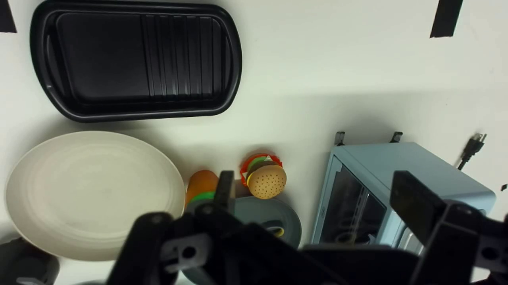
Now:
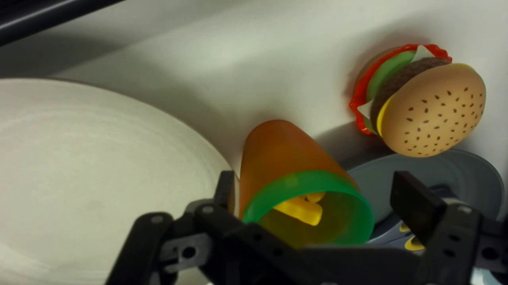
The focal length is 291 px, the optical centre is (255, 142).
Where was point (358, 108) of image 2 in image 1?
[243, 173]
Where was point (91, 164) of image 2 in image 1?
[117, 171]
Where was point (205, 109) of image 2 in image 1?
[178, 158]
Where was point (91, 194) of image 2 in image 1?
[108, 185]
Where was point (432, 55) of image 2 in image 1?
[271, 160]
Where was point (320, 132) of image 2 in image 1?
hidden
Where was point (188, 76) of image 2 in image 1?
[177, 144]
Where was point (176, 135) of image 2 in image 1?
[162, 166]
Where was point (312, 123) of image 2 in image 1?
hidden
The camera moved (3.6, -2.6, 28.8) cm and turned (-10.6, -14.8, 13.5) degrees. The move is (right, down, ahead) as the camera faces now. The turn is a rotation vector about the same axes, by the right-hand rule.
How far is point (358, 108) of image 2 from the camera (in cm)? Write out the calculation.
In image 1: (243, 173)
Lens distortion: small
Without the rotation = (243, 173) rotated by (10.6, 14.8, -13.5) degrees = (320, 112)
Disparity in x = 320 − 358 = -38 px
Pixels from centre = 320 − 255 = 65 px
Depth = (focal length × move right − pixels from centre × move ahead) ÷ disparity = (291 × 3.6 − 65 × 28.8) ÷ (-38) = (1047.6 − 1872) ÷ (-38) = -824.4 ÷ (-38) = 21.7 cm
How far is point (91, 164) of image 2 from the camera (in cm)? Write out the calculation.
In image 1: (117, 171)
Lens distortion: small
Without the rotation = (117, 171) rotated by (10.6, 14.8, -13.5) degrees = (204, 137)
Disparity in x = 204 − 91 = 113 px
Pixels from centre = 204 − 255 = -51 px
Depth = (focal length × move right − pixels from centre × move ahead) ÷ disparity = (291 × 3.6 − (-51) × 28.8) ÷ 113 = (1047.6 − (-1468.8)) ÷ 113 = 2516.4 ÷ 113 = 22.3 cm
